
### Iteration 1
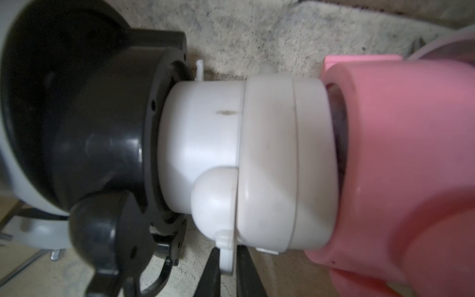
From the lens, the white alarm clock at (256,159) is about 65mm away.

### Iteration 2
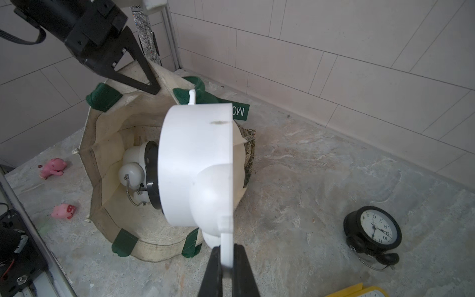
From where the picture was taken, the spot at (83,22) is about 186mm away.
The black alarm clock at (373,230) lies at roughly 354mm from the camera.
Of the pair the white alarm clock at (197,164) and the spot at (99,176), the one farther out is the spot at (99,176).

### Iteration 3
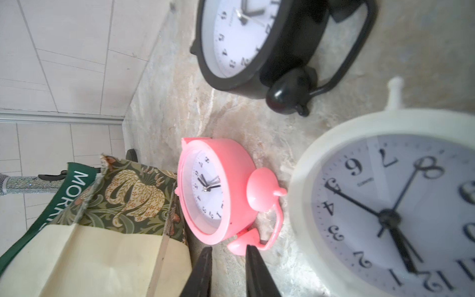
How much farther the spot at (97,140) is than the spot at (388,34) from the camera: 591mm.
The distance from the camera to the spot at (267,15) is 127mm.
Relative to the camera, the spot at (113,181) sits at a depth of 230mm.
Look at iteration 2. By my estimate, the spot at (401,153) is 523mm from the camera.

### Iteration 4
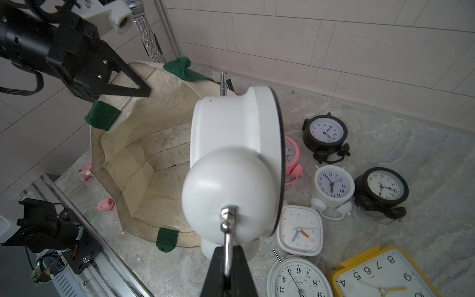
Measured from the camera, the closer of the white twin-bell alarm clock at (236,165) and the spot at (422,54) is the white twin-bell alarm clock at (236,165).
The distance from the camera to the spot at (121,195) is 378mm.
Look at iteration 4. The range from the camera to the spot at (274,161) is 96mm.
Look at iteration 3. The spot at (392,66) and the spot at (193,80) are 221mm apart.
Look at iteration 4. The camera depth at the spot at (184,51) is 896mm.
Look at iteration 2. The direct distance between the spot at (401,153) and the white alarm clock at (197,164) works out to 672mm.
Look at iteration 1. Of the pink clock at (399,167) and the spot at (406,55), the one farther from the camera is the spot at (406,55).
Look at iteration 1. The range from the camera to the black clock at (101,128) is 62mm.
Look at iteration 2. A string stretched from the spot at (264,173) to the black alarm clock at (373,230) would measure 256mm.
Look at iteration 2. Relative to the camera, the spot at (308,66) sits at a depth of 548mm.
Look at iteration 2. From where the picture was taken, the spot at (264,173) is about 474mm away.
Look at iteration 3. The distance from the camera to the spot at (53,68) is 412mm.
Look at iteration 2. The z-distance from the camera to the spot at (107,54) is 205mm.
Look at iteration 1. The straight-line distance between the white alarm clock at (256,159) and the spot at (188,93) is 47mm.
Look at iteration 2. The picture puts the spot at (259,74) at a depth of 661mm.
